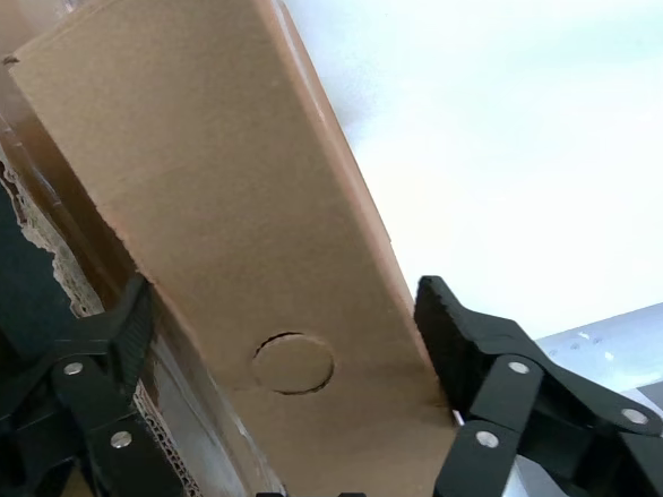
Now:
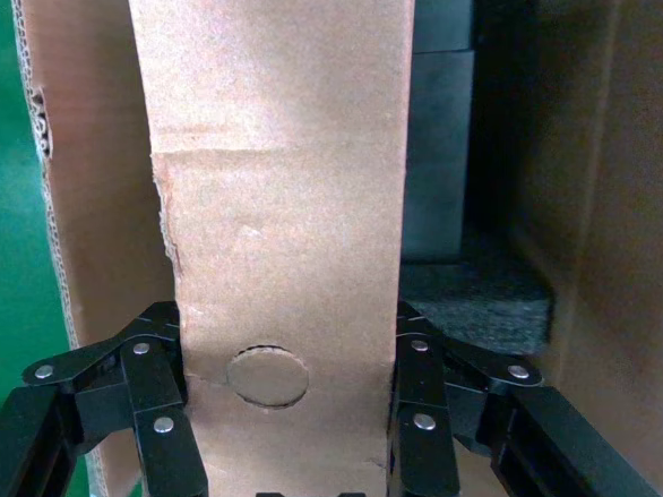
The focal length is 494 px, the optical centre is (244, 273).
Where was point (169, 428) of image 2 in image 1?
on the gripper
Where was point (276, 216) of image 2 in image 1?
moved
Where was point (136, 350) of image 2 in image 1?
on the gripper
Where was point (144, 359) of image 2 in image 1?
on the gripper
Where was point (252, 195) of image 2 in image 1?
moved
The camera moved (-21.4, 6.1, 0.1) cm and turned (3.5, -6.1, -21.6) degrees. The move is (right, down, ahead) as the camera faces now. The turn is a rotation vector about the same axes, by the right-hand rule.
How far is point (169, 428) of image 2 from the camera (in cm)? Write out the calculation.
Same point in image 1: it moves with the camera, so can't triangulate
Depth by eye ≈ 9.6 cm
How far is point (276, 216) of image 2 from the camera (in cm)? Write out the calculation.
Same point in image 1: it moved, so can't triangulate
Depth by eye ≈ 11.3 cm
